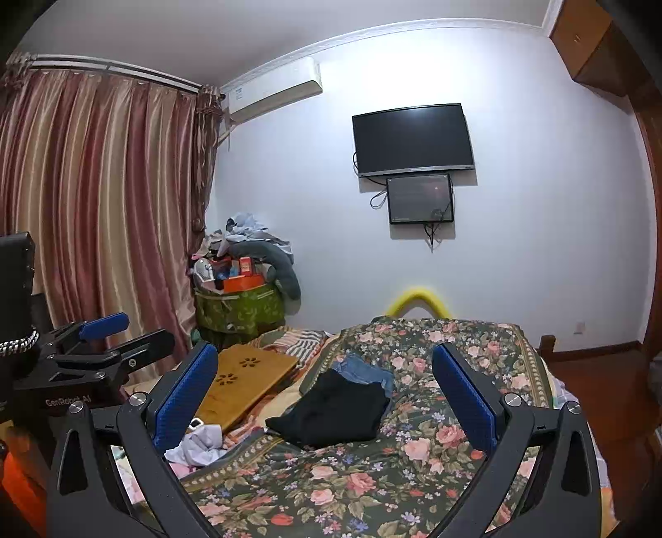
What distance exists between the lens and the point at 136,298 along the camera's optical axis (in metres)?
1.346

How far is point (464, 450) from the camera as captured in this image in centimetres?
35.4

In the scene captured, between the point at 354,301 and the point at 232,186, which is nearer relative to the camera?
the point at 354,301

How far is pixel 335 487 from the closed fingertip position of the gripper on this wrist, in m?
0.314

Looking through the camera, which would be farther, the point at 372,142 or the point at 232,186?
the point at 232,186

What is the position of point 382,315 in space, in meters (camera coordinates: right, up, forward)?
(0.405, -0.275, 1.707)

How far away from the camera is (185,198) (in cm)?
180.6

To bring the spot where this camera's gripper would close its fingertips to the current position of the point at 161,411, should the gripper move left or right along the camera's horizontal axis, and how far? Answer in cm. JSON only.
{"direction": "left", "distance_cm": 5.9}

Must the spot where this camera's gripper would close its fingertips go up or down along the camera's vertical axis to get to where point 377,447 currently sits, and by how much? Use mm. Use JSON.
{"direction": "down", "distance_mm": 287}

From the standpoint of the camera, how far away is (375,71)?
136.1 cm

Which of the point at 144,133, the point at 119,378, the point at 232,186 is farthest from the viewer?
the point at 232,186

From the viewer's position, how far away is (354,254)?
1.710 meters

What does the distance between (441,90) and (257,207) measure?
1.638 meters

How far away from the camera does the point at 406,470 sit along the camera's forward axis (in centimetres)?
33.2

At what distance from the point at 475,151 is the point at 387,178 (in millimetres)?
607

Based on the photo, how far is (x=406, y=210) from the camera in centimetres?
143.9

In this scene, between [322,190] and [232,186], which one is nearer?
[322,190]

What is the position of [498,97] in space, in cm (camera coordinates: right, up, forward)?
(113.2, 114.2, 106.0)

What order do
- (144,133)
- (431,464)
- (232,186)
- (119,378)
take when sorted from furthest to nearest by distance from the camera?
(232,186), (144,133), (431,464), (119,378)

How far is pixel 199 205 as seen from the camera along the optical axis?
195.2 centimetres

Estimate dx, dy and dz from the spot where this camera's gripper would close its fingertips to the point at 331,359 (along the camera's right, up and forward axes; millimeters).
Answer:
(28, -254, 724)

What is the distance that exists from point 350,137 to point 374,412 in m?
1.627

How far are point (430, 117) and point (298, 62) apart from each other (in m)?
1.073

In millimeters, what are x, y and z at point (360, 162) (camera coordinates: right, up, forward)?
(237, 709, 1503)

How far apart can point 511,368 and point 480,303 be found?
0.981 m

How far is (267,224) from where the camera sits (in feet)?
6.444

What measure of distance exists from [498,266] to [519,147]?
78.0 cm
